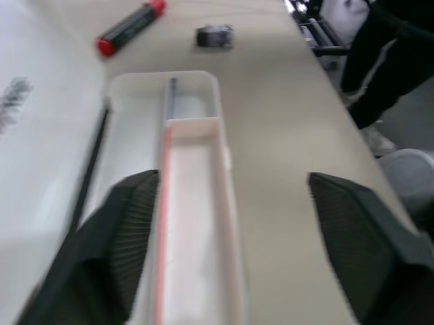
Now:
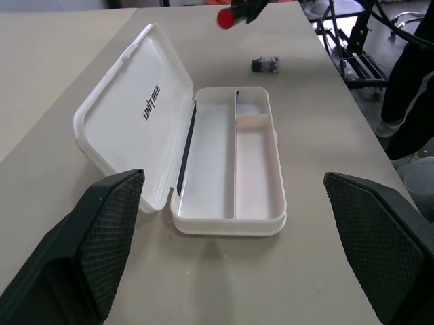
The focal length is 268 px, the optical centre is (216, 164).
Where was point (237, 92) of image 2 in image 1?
[174, 79]
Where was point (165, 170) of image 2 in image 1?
[35, 242]
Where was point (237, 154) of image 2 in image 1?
[172, 182]
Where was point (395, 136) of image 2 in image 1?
[354, 107]
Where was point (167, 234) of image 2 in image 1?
out of view
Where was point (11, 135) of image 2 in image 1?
out of view
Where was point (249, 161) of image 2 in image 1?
[190, 194]
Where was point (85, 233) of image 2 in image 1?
on the gripper
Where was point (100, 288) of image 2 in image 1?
on the gripper
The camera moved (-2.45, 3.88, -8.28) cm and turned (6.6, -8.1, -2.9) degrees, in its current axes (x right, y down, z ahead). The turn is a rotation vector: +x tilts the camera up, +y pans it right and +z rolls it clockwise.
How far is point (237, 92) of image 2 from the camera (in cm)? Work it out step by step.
In image 1: (174, 79)
Lens distortion: small
With the camera's turn undone = (174, 79) rotated by (-6.6, 8.1, 2.9) degrees = (216, 112)
Shift in x = 216 - 237 = -21 px
Pixels from centre = 216 - 216 = 0 px
Depth = (focal length * move right - pixels from centre * move ahead) / shift = (268 * (-2.45) - 0 * (-8.28)) / (-21) = (-656.6 - 0) / (-21) = -656.6 / (-21) = 31.3 cm
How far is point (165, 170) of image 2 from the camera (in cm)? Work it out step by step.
In image 1: (35, 242)
Lens distortion: small
With the camera's turn undone = (35, 242) rotated by (-6.6, 8.1, 2.9) degrees = (76, 261)
Shift in y = 261 - 170 = 91 px
Pixels from centre = 261 - 164 = 97 px
Depth = (focal length * move down - pixels from centre * move ahead) / shift = (268 * 3.88 - 97 * (-8.28)) / 91 = (1039.84 - (-803.16)) / 91 = 1843 / 91 = 20.3 cm
